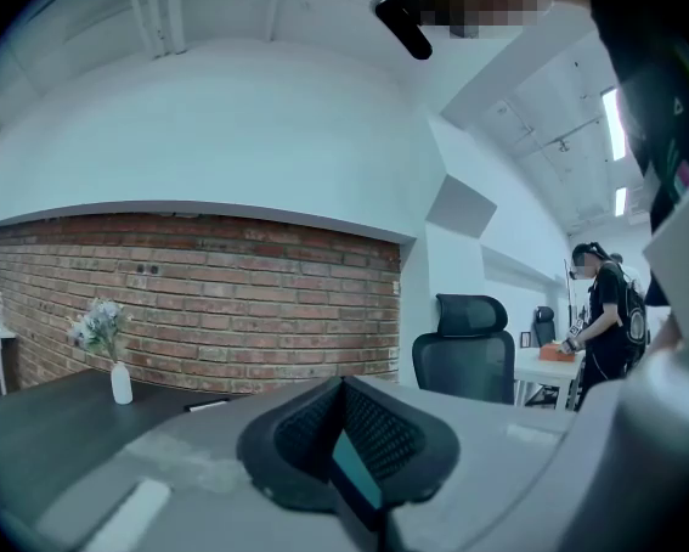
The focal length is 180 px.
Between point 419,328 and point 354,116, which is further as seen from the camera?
point 354,116

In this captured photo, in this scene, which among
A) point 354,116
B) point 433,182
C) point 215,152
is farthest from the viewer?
point 354,116

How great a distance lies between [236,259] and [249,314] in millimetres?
213

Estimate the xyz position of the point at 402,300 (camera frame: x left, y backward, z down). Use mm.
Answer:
(-272, -833, 116)

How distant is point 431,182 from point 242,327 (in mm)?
945

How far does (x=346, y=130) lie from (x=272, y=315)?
0.898 meters

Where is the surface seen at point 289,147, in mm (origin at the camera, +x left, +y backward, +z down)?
(214, -634, -518)

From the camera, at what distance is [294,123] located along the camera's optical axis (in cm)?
66.4

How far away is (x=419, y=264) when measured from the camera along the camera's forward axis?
751mm

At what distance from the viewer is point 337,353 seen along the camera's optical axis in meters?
0.700

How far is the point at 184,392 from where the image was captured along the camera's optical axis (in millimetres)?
445

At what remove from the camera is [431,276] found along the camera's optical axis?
2.278 feet

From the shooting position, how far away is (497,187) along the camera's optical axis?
2.887 ft

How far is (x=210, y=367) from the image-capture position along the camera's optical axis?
0.528m

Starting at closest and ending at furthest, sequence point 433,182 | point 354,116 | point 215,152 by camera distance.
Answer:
point 215,152 → point 433,182 → point 354,116

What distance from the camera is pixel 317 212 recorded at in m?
0.626

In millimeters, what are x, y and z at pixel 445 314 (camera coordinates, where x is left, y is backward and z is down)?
(-335, -563, 126)

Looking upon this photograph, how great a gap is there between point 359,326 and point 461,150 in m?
0.963

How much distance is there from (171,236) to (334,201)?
660mm

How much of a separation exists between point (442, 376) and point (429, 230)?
566mm

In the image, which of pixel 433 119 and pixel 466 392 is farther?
pixel 433 119

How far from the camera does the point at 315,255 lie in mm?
736
